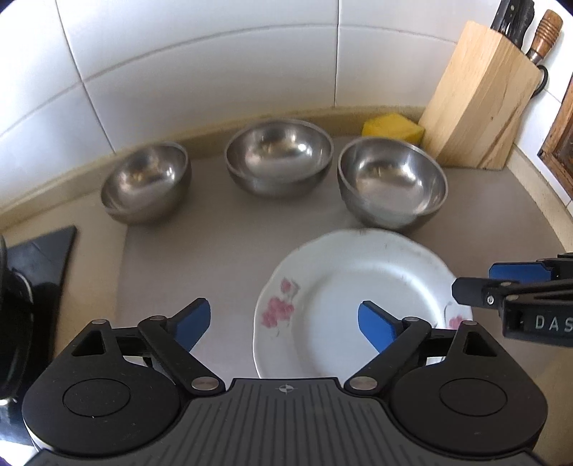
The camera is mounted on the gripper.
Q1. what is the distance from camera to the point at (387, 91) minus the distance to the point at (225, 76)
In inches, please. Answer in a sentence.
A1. It's 2.1 inches farther away.

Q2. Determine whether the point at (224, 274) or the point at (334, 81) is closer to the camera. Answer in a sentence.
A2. The nearer one is the point at (224, 274).

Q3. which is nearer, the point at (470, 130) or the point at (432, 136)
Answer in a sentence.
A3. The point at (470, 130) is in front.

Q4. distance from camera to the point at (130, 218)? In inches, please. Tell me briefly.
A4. About 9.6 inches.

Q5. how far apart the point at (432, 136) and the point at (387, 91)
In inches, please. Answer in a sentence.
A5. That's roughly 3.6 inches.

